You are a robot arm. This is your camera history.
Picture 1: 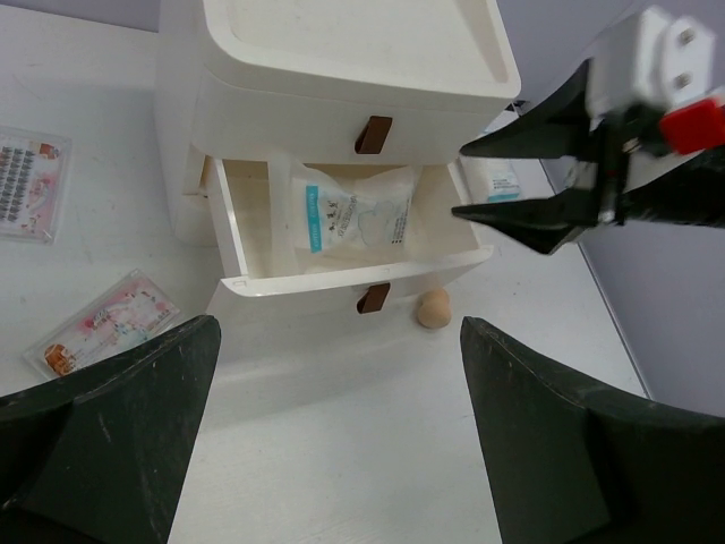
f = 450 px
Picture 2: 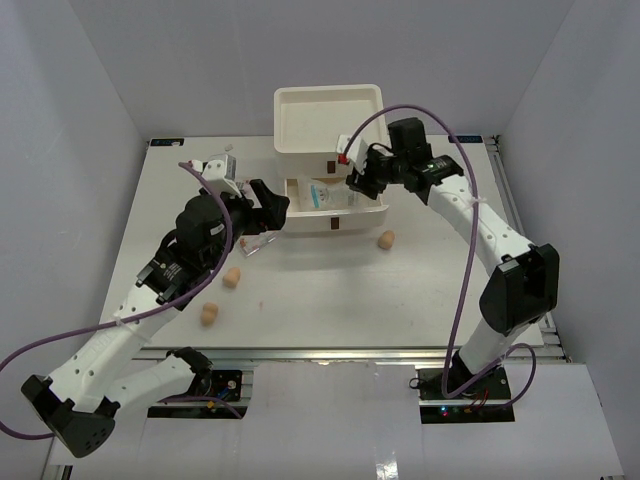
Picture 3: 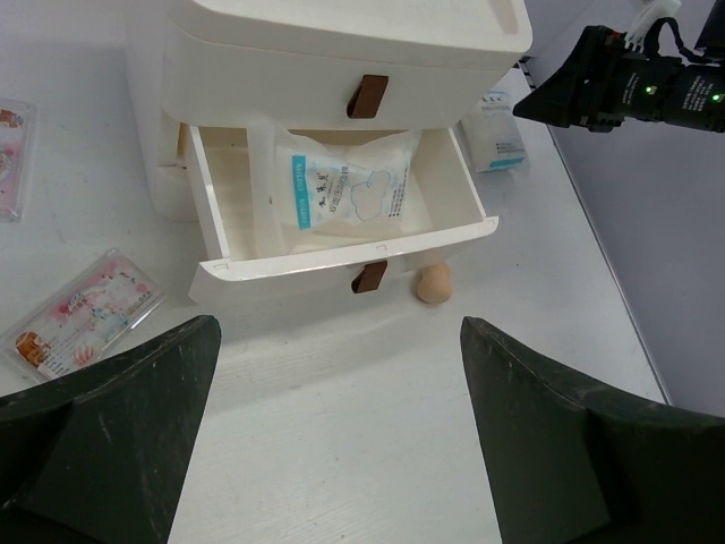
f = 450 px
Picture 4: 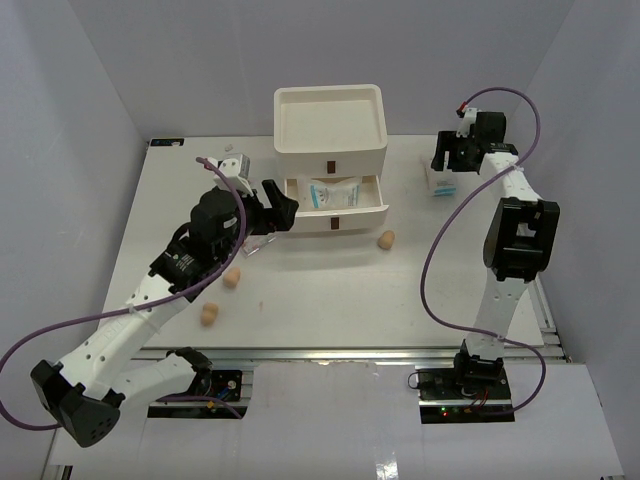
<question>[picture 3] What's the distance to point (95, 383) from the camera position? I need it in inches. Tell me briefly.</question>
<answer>Close to 3.5 inches.</answer>
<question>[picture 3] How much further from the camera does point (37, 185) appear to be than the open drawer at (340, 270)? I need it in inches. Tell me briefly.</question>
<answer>That's about 2.3 inches.</answer>
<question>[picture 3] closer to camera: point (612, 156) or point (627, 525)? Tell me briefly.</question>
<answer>Point (627, 525) is closest.</answer>
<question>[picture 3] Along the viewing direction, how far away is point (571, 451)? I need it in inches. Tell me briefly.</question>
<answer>Maybe 2.9 inches.</answer>
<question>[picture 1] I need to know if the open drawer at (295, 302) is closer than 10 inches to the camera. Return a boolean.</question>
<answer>False</answer>
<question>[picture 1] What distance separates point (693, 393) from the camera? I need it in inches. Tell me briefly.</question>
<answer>The camera is 26.5 inches from point (693, 393).</answer>
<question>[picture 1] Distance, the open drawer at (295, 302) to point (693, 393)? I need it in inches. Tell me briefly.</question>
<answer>Around 26.3 inches.</answer>
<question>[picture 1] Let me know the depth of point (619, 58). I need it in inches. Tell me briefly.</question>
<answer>It's roughly 7.8 inches from the lens.</answer>
